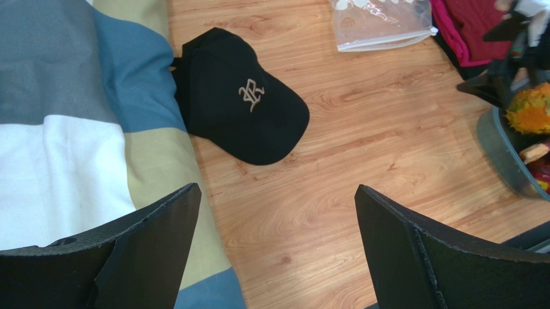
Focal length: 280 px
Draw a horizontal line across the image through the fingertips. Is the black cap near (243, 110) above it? Yes.
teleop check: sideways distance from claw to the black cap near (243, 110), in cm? Around 5.7 centimeters left.
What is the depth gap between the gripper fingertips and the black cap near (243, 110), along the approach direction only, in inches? 10.0 inches in the pointing direction.
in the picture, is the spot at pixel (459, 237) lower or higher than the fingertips In the picture, the spot at pixel (459, 237) appears lower than the fingertips.
